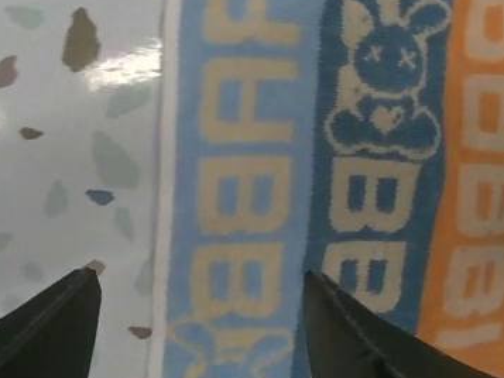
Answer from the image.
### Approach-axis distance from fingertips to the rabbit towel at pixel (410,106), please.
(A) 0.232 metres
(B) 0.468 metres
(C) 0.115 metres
C

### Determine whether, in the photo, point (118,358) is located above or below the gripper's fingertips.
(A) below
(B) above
A

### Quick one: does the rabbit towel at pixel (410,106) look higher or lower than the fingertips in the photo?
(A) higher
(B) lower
A

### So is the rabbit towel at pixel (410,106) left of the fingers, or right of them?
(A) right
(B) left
A

